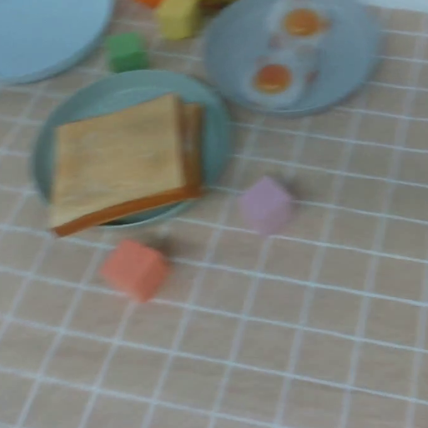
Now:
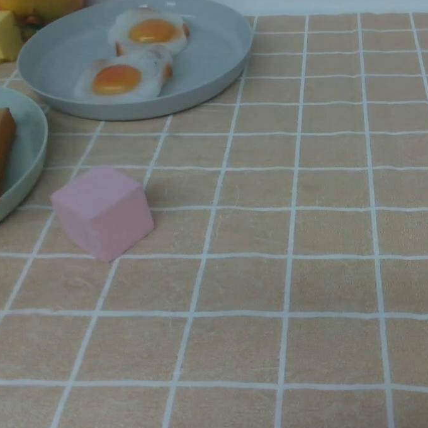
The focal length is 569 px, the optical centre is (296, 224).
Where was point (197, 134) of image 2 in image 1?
[325, 137]
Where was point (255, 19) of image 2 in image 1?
[383, 12]
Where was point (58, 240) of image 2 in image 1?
[235, 217]
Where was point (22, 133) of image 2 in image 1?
[207, 120]
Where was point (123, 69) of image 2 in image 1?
[279, 69]
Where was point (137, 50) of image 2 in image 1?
[289, 45]
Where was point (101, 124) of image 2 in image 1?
[259, 119]
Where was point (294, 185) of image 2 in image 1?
[388, 195]
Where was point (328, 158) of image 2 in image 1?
[415, 175]
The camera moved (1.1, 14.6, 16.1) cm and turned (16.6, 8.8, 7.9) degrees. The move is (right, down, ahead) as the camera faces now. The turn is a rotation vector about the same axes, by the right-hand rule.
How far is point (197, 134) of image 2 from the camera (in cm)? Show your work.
Same point in image 1: (325, 137)
Lens distortion: small
With the camera's turn undone = (325, 137) rotated by (-16.6, -8.8, -7.9) degrees = (236, 306)
Disparity in y = 306 - 134 = 172 px
Pixels from centre = 306 - 224 = 82 px
Depth = (focal length × move down - pixels from centre × move ahead) / disparity = (569 × 14.6 - 82 × 16.1) / 172 = (8307.4 - 1320.2) / 172 = 6987.2 / 172 = 40.6 cm
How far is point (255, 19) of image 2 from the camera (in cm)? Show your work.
Same point in image 1: (383, 12)
Lens distortion: small
With the camera's turn undone = (383, 12) rotated by (-16.6, -8.8, -7.9) degrees = (275, 183)
Disparity in y = 183 - 19 = 164 px
Pixels from centre = 183 - 224 = -41 px
Depth = (focal length × move down - pixels from centre × move ahead) / disparity = (569 × 14.6 - (-41) × 16.1) / 164 = (8307.4 - (-660.1)) / 164 = 8967.5 / 164 = 54.7 cm
